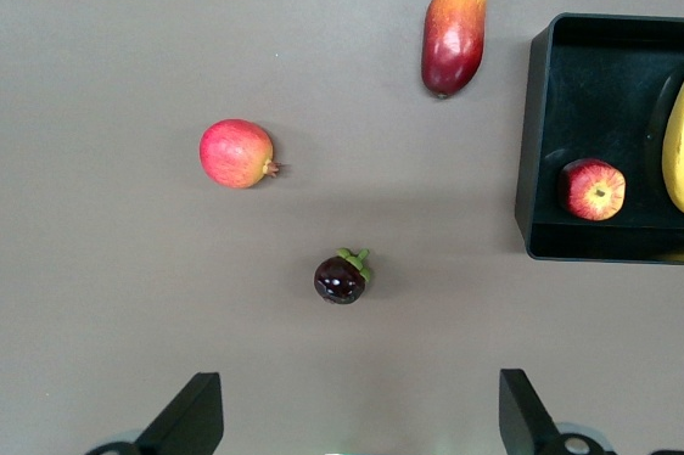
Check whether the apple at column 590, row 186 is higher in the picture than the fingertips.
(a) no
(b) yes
(b) yes
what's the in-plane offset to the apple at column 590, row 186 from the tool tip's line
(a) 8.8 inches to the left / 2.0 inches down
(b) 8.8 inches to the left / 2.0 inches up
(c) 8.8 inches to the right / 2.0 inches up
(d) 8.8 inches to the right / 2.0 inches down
(c) 8.8 inches to the right / 2.0 inches up
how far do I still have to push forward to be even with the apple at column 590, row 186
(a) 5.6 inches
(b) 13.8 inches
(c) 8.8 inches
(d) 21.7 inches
(b) 13.8 inches
